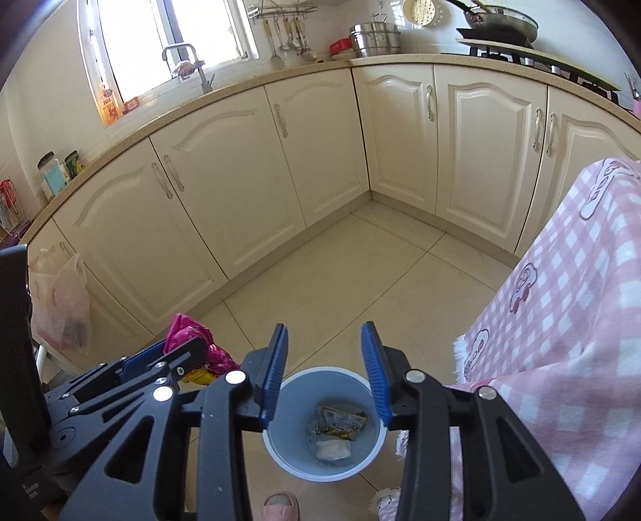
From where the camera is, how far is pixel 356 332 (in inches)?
31.56

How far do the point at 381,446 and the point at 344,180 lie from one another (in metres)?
1.072

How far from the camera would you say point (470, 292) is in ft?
2.620

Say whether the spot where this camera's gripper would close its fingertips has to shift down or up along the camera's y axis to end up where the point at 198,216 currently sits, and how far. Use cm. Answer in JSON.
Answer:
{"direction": "up", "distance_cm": 21.5}

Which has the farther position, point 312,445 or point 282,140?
point 282,140

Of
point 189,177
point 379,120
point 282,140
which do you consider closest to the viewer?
point 189,177

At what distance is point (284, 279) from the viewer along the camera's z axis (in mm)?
1037

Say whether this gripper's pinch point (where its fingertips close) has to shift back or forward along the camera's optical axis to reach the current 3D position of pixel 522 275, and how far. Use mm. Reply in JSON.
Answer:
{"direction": "forward", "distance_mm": 68}

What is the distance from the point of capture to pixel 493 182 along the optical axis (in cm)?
68.2

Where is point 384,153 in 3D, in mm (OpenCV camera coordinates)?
(284, -529, 1027)

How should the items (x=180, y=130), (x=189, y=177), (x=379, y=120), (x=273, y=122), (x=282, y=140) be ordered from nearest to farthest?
(x=180, y=130) → (x=189, y=177) → (x=273, y=122) → (x=282, y=140) → (x=379, y=120)

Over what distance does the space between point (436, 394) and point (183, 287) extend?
0.978m

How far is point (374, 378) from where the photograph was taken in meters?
0.087

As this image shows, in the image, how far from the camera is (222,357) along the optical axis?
16.5cm

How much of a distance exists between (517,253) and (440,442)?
3.340ft

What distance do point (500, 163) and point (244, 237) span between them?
3.225ft

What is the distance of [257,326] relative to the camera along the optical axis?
89.5cm

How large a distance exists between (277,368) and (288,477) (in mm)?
682

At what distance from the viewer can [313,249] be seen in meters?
1.133

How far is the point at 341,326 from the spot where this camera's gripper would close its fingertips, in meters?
0.721

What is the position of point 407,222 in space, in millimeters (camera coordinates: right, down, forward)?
(412, -224, 1143)

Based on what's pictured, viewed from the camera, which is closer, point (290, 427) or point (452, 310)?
point (290, 427)

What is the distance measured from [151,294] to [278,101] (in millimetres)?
851

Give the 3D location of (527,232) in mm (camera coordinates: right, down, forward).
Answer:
(743, -129, 661)

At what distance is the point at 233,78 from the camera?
0.990m

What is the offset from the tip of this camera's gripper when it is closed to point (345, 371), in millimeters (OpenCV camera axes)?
(44, 166, 326)
